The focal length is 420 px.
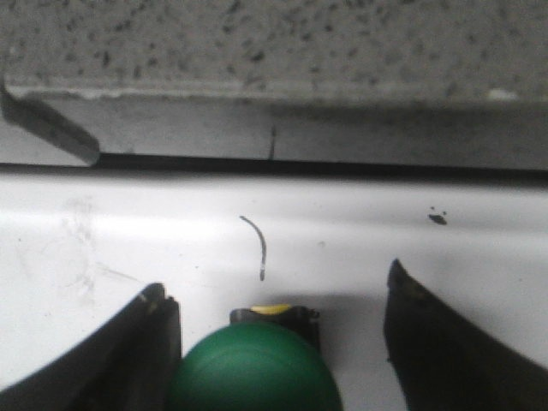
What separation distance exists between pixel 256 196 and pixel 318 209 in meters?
0.027

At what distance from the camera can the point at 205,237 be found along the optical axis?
0.178 metres

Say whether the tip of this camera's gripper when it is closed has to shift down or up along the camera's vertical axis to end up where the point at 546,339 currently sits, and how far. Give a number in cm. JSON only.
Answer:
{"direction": "down", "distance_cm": 2.1}

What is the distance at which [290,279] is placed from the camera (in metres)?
0.171

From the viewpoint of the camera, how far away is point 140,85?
0.091 m

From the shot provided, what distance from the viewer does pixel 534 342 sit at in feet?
0.512

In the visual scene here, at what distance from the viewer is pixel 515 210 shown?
0.167 meters

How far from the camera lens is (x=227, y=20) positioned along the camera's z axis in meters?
0.092

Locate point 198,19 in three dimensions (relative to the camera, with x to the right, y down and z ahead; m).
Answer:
(-0.016, -0.038, 0.092)

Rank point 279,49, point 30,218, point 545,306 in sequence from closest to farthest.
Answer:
point 279,49 < point 545,306 < point 30,218

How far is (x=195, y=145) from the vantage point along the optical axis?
0.125 meters

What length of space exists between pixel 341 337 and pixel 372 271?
2.8 cm

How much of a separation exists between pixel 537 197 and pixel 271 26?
0.135 metres

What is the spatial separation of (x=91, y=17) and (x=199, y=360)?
8.0 cm

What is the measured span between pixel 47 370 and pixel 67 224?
0.125 m

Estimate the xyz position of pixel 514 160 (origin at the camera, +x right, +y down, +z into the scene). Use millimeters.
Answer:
(70, -10, 123)

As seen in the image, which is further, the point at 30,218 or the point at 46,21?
the point at 30,218

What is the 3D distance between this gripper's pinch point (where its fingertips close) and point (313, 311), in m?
0.052

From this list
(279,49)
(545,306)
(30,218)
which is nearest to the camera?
(279,49)

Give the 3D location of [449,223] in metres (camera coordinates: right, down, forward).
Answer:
(0.071, 0.011, 0.169)

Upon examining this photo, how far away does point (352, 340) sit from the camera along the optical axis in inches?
6.42

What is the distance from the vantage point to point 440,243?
168mm

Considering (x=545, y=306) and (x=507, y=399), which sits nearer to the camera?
(x=507, y=399)

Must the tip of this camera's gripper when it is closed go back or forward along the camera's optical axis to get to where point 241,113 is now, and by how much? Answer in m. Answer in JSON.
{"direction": "back", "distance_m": 0.020}

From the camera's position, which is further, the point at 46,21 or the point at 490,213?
the point at 490,213

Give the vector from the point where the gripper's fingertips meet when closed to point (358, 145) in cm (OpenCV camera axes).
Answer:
(2.1, -4.6, 0.0)

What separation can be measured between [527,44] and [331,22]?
3.9 cm
